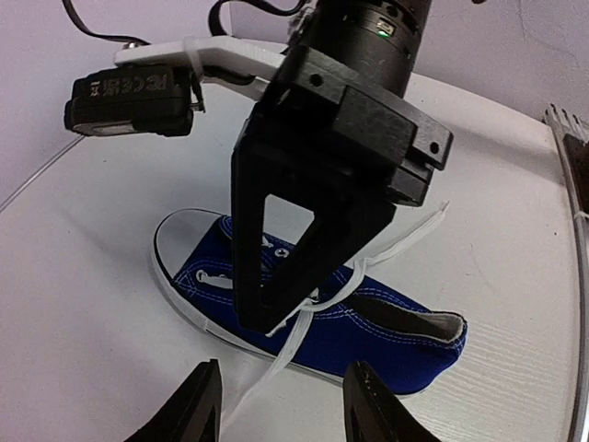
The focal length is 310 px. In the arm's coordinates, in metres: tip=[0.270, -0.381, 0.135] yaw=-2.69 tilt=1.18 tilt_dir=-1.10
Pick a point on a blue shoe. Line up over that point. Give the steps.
Blue shoe: pixel (409, 343)
Spot straight below the gripper: (293, 414)
Gap right in the picture ≈ 0.072 m
Gap up in the picture ≈ 0.034 m
Picture right, in the arm's axes = (cos(yaw), sin(yaw)) = (cos(-2.69), sin(-2.69)) = (-0.900, -0.436)
Picture up, in the arm's axes = (-sin(yaw), cos(yaw)) = (0.436, -0.900)
Move = gap right × picture right + gap up × picture up = 0.072 × (-0.900, -0.436) + 0.034 × (0.436, -0.900) = (-0.050, -0.062) m
New position = tip + move = (0.270, -0.381) + (-0.050, -0.062) = (0.220, -0.443) m
Length of the move = √((-0.050)² + (-0.062)²) = 0.080 m
Already lined up (within 0.02 m)? 0.080 ≥ 0.02, so no
